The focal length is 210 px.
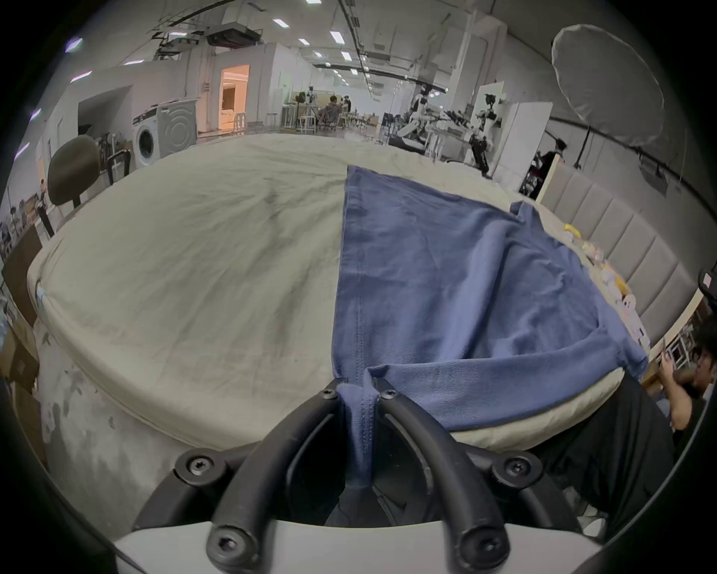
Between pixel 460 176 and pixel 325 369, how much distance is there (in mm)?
855

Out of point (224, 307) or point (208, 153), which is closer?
point (224, 307)

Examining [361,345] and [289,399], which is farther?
[361,345]

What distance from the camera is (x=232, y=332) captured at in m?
0.12

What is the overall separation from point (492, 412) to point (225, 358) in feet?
0.55

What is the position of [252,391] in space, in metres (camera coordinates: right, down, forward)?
(-0.059, 0.057, 0.099)

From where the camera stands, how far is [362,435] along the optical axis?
3.17 inches

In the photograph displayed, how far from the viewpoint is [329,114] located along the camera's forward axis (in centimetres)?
474.4

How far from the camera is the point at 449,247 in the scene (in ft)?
0.79

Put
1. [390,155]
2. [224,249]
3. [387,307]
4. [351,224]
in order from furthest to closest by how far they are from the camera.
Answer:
[390,155], [351,224], [224,249], [387,307]

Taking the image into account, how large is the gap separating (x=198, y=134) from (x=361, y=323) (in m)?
7.81

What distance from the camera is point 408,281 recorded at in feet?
0.57

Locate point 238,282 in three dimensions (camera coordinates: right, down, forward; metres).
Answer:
(-0.094, -0.004, 0.150)

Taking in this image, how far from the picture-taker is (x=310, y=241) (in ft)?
0.66

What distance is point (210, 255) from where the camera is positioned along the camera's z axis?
0.544 ft

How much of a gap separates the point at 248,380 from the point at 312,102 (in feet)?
23.01

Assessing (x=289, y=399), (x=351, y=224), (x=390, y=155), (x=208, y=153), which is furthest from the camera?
(x=390, y=155)

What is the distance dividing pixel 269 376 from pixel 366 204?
0.806ft

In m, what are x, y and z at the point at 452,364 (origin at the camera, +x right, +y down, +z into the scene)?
(0.055, 0.045, 0.112)

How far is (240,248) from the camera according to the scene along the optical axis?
7.05 inches

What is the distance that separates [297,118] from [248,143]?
18.997 ft

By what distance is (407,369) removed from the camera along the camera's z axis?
0.367 feet
